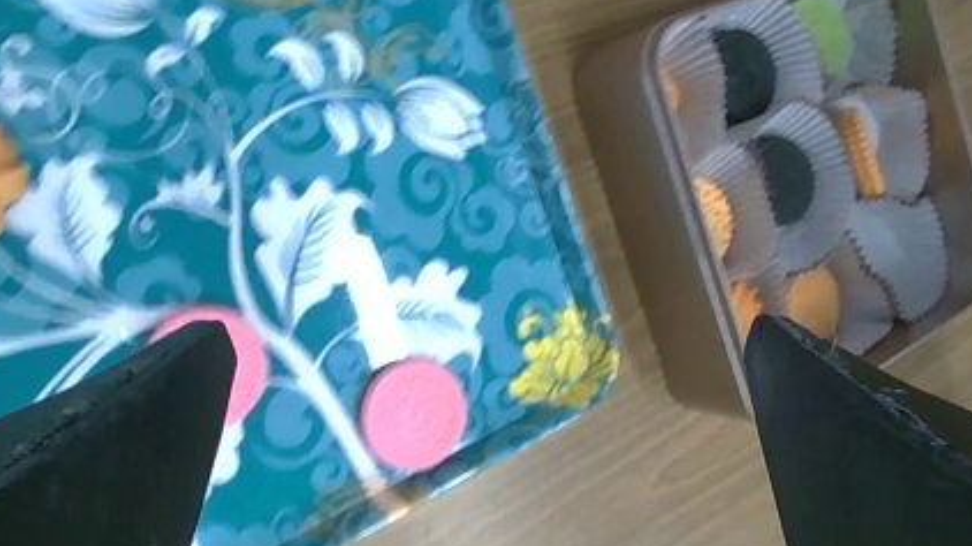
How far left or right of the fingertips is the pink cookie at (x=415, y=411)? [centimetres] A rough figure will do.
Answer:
Should be 3 cm left.
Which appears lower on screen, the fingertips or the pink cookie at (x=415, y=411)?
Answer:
The pink cookie at (x=415, y=411) is lower in the shot.
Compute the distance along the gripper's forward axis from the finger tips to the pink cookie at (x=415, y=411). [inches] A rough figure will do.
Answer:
It's 4 in.
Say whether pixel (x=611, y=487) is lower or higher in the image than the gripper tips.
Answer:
In the image, pixel (x=611, y=487) appears lower than the gripper tips.
